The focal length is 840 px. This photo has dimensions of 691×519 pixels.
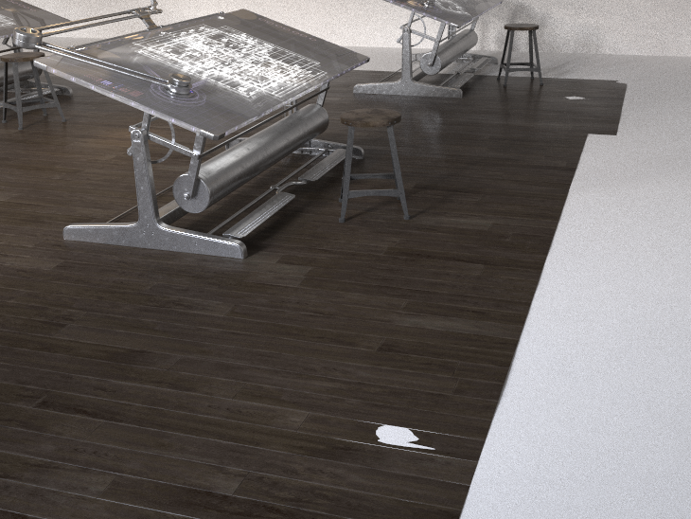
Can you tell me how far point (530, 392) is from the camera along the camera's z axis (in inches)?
109

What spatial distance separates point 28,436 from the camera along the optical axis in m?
2.67

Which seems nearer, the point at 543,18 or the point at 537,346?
the point at 537,346

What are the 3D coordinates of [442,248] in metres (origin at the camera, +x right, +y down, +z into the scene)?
(0.46, -0.05, 3.95)

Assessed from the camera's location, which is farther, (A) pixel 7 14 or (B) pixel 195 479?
(A) pixel 7 14

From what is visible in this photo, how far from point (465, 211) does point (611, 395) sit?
6.08ft

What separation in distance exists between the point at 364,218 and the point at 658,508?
2.45 m

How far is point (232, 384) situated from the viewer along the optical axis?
289 centimetres

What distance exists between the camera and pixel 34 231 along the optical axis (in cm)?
436

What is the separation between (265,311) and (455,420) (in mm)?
1062

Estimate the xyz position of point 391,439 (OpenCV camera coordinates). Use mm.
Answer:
(140, 546, 2558)

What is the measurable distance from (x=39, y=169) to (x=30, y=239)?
131 centimetres

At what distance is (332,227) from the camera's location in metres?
4.26

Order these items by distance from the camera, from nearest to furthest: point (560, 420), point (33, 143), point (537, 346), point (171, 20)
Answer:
1. point (560, 420)
2. point (537, 346)
3. point (33, 143)
4. point (171, 20)

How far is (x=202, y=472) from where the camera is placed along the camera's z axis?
2454 millimetres

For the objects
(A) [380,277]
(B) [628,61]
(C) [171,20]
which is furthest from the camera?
(C) [171,20]

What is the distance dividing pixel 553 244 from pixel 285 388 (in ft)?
5.56

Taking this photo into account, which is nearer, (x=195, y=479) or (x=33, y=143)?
(x=195, y=479)

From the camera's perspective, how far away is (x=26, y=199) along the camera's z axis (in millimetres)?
4856

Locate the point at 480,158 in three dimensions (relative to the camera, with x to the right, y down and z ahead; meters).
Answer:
(0.87, -0.65, 5.33)

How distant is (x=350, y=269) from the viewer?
148 inches

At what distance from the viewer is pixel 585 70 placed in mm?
8120

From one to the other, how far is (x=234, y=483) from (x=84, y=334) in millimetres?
1166
